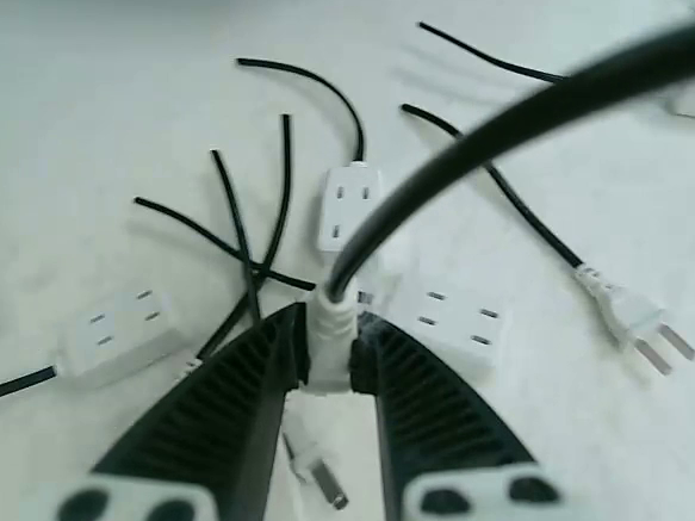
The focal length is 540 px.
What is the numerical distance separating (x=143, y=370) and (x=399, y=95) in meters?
0.195

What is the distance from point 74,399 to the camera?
0.773 feet

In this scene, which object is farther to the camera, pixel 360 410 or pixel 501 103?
pixel 501 103

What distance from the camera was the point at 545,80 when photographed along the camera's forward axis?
0.955ft

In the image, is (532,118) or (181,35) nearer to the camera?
(532,118)

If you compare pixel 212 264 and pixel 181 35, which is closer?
pixel 212 264

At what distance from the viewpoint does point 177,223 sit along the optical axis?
0.906ft

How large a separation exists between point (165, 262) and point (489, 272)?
0.510 ft

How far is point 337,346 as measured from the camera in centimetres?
12.6

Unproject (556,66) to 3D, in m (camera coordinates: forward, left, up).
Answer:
(0.300, -0.117, 0.109)

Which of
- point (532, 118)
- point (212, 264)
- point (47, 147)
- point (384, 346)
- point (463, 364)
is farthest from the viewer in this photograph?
point (47, 147)

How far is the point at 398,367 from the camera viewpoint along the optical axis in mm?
113

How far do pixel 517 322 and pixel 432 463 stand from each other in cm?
15.6

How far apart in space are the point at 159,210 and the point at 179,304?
0.054 metres

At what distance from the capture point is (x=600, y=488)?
196mm

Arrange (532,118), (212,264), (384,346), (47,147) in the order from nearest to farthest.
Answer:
(532,118)
(384,346)
(212,264)
(47,147)

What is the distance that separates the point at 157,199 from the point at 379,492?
183 millimetres

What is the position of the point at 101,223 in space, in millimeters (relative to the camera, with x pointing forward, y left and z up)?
(281, 127, 19)

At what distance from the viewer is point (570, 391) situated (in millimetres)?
213

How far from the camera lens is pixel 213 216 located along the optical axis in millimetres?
276

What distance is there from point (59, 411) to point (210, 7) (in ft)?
0.878

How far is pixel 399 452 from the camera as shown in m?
0.089

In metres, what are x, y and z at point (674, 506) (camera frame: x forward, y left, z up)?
(0.190, -0.116, -0.087)
